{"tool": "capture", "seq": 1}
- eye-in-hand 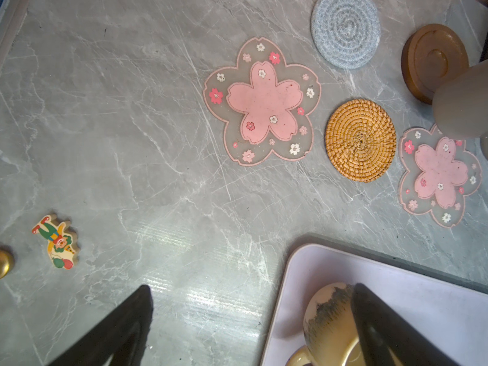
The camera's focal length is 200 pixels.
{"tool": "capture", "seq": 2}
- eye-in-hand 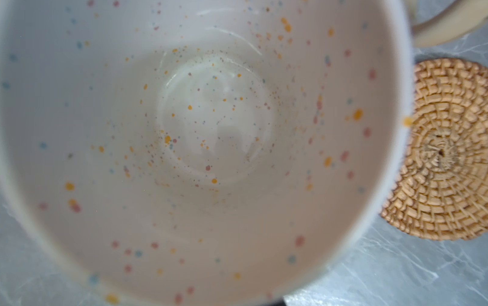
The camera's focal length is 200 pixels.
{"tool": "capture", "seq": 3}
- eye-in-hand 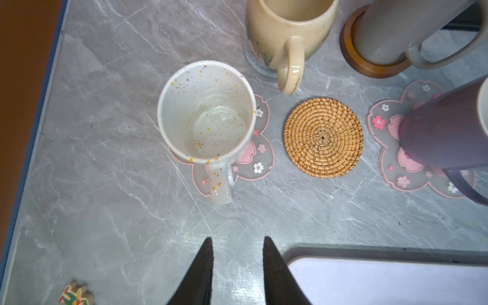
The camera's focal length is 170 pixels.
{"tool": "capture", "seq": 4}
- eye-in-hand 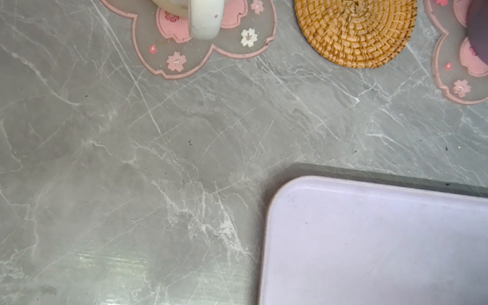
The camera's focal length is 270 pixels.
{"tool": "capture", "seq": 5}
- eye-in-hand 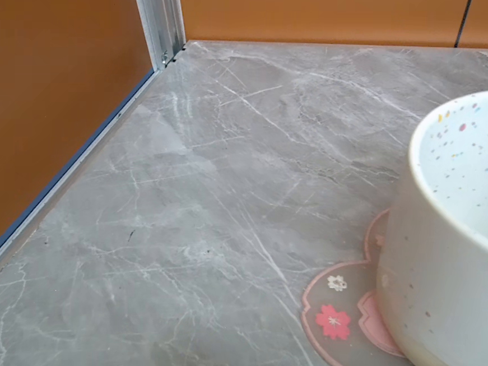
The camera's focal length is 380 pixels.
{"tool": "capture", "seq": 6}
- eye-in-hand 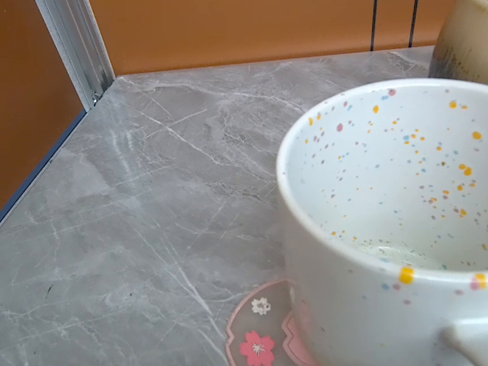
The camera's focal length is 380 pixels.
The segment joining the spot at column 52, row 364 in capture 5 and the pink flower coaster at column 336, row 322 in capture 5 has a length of 15.5 cm.
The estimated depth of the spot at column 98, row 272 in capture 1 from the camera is 24.0 cm.
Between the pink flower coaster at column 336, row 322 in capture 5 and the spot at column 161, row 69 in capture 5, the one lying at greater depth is the spot at column 161, row 69 in capture 5.
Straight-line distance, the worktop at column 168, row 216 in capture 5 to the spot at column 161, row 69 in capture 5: 31.2 cm.
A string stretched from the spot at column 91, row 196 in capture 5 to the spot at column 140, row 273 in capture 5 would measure 8.8 cm.
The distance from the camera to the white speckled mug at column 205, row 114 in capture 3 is 24.6 cm.
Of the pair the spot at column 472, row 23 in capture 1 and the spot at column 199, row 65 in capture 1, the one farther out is the spot at column 472, row 23 in capture 1.
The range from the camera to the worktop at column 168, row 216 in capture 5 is 26.5 cm.
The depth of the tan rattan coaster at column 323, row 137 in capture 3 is 23.8 cm.
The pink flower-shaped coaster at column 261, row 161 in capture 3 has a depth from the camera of 24.0 cm.
